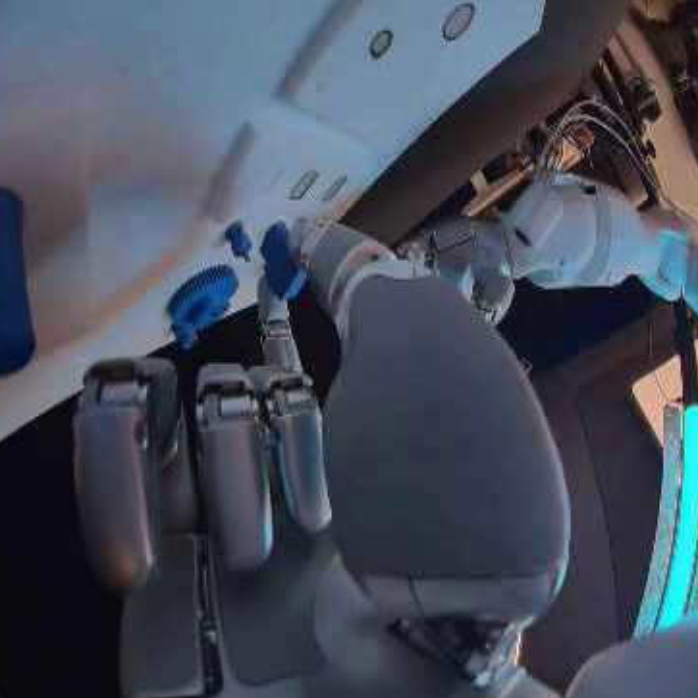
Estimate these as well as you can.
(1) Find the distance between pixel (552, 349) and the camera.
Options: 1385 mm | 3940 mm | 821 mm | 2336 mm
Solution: 2336 mm
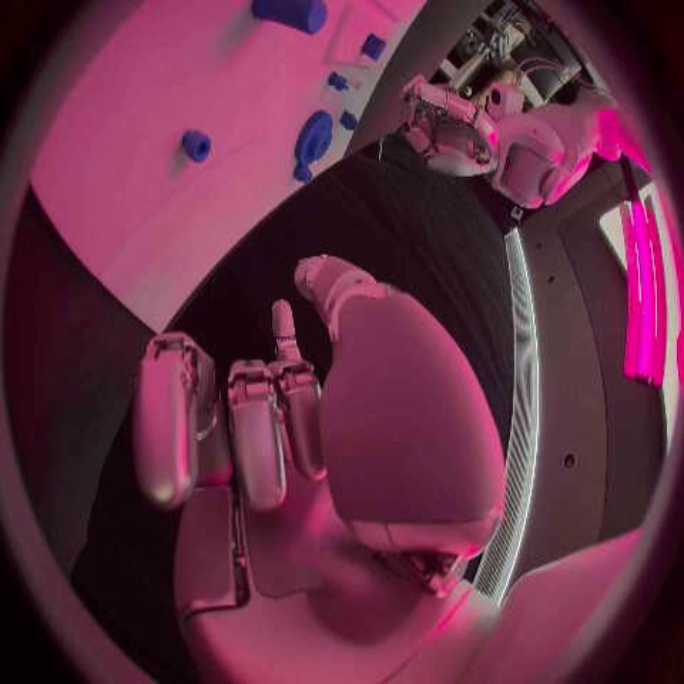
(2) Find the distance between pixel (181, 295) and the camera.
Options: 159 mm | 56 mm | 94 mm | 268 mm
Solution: 159 mm
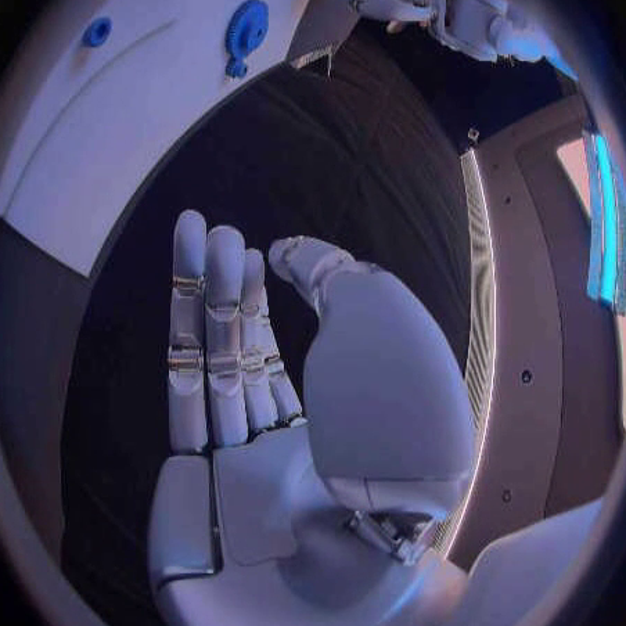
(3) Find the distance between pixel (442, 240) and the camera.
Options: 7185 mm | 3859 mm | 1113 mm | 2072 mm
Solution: 1113 mm
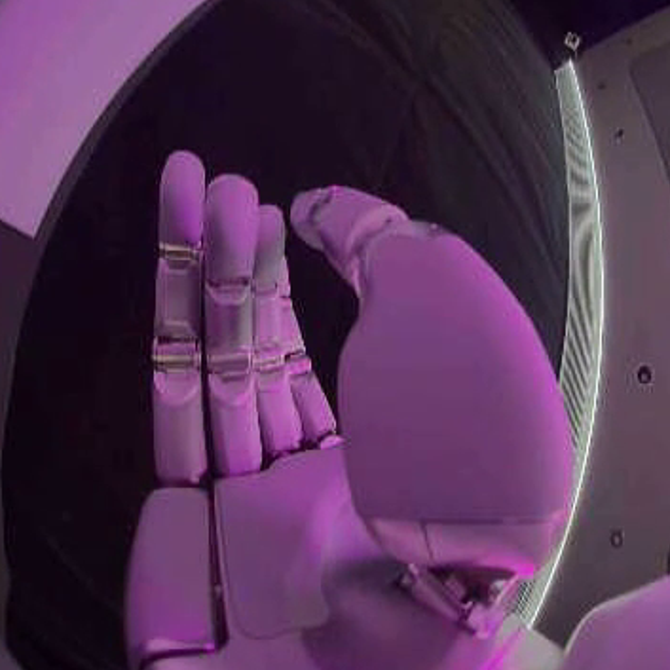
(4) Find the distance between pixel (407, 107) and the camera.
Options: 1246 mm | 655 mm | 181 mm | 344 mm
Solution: 655 mm
